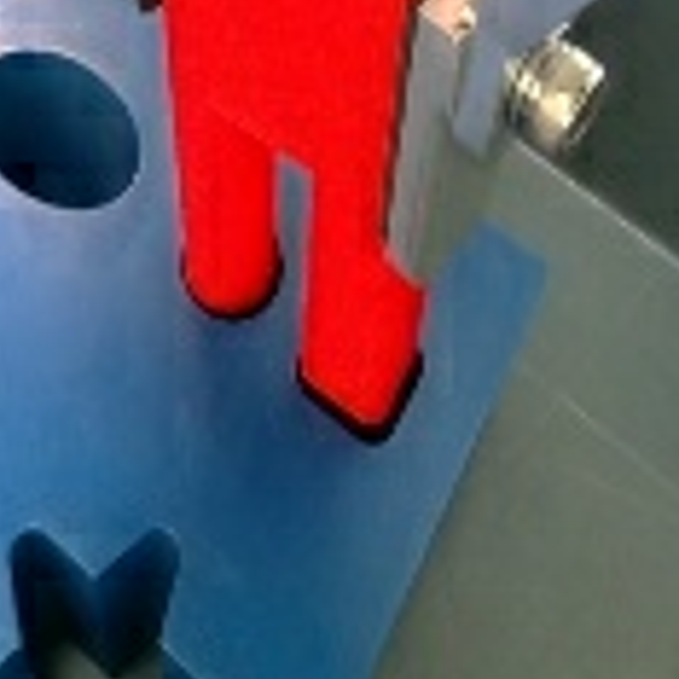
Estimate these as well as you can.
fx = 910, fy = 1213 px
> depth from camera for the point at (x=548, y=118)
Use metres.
0.107 metres
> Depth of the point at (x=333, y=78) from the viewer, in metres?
0.127 metres
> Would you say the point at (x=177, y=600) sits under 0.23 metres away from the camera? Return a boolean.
true
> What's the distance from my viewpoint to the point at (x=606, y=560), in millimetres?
245 millimetres
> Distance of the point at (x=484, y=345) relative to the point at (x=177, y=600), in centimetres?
8.0 centimetres
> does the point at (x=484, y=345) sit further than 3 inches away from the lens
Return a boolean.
true
